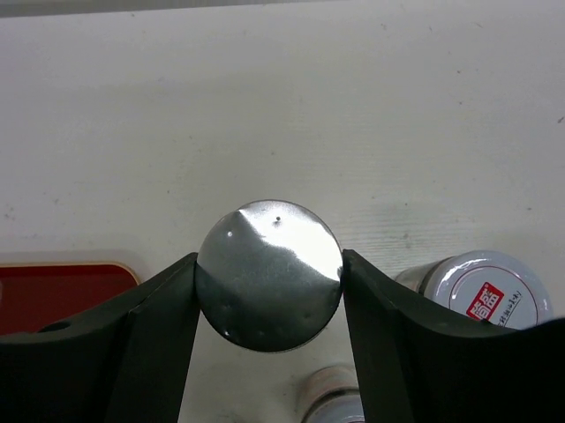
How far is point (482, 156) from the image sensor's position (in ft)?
0.97

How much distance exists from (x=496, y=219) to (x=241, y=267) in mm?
247

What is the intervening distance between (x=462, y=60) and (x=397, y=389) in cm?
33.8

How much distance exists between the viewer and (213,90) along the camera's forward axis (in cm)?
32.2

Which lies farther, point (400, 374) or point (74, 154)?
point (74, 154)

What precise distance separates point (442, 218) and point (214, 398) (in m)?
0.23

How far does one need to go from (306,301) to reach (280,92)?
9.61 inches

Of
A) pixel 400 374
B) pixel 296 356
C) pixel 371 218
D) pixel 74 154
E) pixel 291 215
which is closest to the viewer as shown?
pixel 400 374

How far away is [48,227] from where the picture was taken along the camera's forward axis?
29.5cm

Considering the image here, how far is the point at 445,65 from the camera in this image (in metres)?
0.32

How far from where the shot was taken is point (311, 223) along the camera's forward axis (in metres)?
0.14

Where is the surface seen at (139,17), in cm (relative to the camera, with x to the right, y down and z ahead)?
(-14.6, -20.0, 34.7)

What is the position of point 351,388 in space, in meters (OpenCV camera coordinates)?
(0.037, 0.094, 0.187)

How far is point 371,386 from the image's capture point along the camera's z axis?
101 mm

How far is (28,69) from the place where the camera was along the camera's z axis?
0.34m

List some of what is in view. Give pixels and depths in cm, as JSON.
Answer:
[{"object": "grey-lidded jar", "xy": [269, 275], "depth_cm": 12.4}]

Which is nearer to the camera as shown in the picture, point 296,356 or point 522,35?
point 296,356

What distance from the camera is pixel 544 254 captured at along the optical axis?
27.4 cm
